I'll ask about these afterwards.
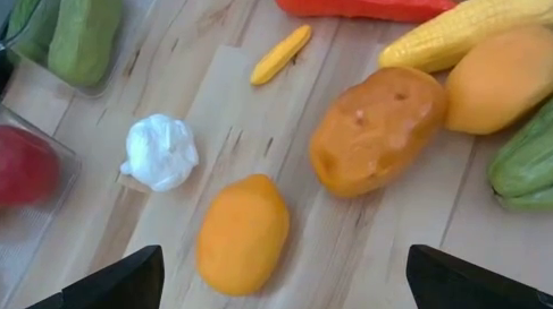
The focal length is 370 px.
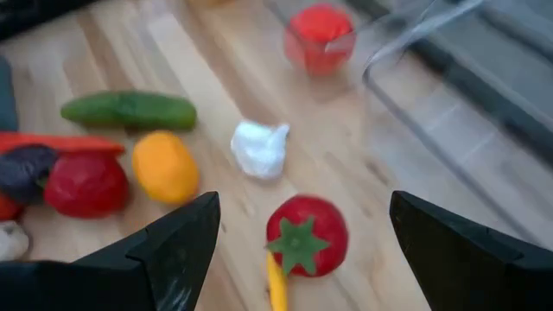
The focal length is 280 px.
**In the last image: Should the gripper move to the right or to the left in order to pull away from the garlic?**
Right.

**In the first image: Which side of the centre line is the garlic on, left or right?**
Left.

